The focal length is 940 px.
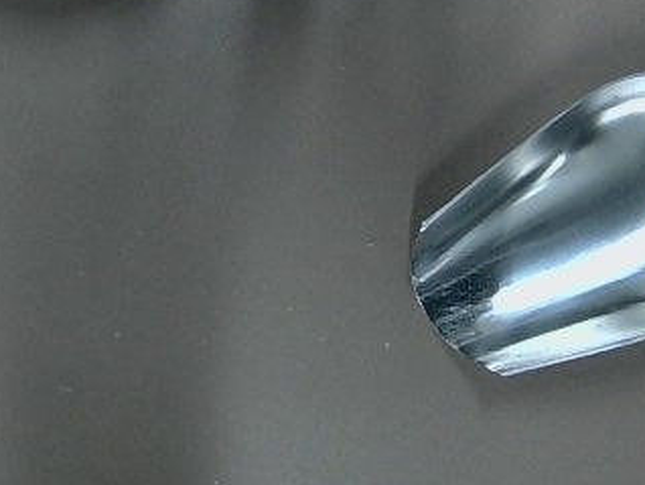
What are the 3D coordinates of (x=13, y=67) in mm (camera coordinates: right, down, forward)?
(-135, -77, 397)

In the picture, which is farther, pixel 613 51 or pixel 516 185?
pixel 613 51

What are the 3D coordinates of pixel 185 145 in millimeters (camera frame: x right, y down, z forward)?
(-59, -42, 401)

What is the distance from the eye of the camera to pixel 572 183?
0.387 m

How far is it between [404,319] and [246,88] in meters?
0.120

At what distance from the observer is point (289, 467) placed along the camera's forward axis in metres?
0.400

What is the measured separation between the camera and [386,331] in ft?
1.323

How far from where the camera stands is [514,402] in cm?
40.5

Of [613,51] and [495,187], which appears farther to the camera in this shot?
[613,51]

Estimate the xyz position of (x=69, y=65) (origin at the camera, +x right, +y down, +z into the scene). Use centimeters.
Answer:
(-11.0, -7.7, 39.9)

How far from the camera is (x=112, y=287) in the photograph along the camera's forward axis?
39.7cm

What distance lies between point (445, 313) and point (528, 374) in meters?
0.044

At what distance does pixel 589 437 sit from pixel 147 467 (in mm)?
184

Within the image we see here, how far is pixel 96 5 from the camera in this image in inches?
15.75

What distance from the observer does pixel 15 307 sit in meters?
0.395

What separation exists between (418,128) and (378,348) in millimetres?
95

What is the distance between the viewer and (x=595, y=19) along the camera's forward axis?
41.1 cm

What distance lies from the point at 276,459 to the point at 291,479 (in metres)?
0.010

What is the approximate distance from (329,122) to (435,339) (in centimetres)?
10.2

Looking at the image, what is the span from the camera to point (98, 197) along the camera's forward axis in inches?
15.67
